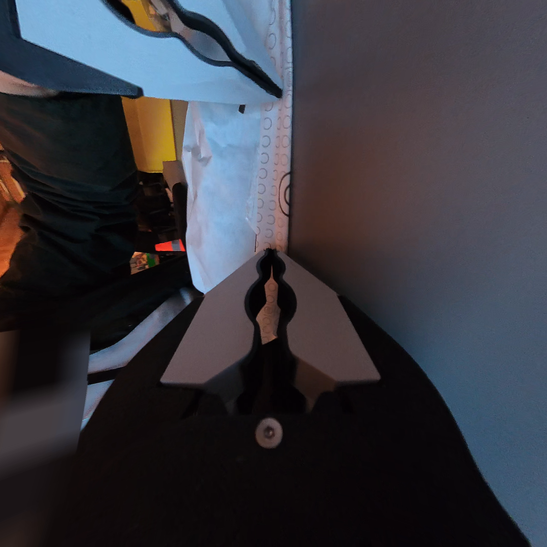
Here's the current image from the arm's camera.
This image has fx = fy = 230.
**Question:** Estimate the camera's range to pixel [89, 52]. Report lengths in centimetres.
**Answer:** around 9.1 centimetres

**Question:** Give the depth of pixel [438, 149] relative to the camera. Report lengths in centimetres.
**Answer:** around 6.8 centimetres

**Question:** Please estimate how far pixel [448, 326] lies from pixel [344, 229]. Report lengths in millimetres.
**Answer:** around 54 millimetres

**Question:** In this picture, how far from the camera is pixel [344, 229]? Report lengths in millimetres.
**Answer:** around 106 millimetres

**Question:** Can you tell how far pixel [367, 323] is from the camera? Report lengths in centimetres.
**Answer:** around 8.3 centimetres

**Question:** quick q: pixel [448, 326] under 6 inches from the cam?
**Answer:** yes

